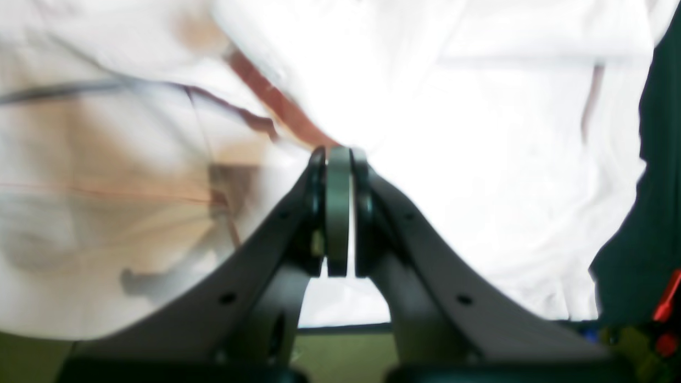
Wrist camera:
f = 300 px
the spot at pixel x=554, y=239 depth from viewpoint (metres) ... 0.203
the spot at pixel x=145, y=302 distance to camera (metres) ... 0.177
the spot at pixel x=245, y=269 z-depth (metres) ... 0.062
